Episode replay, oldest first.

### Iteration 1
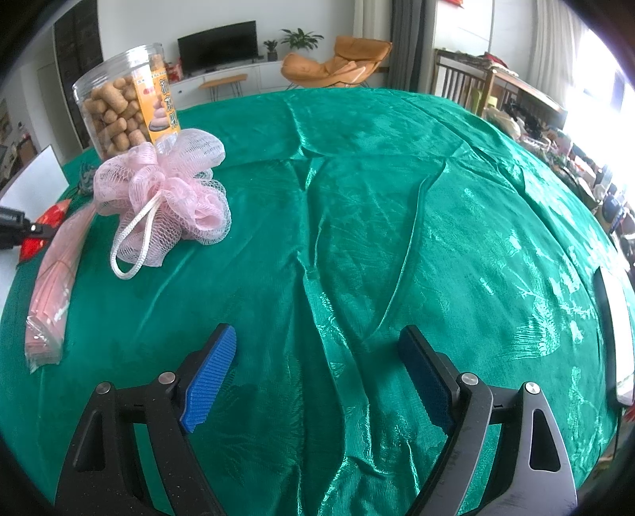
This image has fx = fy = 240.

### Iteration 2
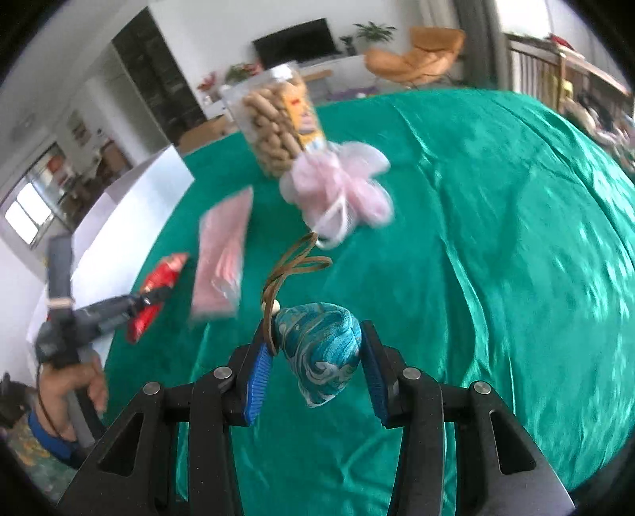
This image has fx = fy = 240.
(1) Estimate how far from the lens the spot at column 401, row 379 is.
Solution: 0.073m.
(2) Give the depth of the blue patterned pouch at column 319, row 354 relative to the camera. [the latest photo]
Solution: 0.094m.
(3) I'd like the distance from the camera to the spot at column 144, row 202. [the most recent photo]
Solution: 0.346m.
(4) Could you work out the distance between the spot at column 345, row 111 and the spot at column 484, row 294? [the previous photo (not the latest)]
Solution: 0.320m.
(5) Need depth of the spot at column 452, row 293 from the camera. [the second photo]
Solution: 0.171m.
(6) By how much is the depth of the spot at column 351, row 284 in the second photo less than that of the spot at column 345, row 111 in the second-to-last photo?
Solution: 0.111m.
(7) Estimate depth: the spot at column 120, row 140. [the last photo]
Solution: 2.651m.
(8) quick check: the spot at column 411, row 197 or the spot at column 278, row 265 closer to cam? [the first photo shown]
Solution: The spot at column 278, row 265.
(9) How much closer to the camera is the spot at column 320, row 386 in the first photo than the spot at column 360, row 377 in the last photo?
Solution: 0.060m.
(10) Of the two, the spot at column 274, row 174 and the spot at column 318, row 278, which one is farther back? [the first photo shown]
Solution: The spot at column 274, row 174.
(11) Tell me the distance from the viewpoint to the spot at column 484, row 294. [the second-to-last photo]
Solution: 0.125m.
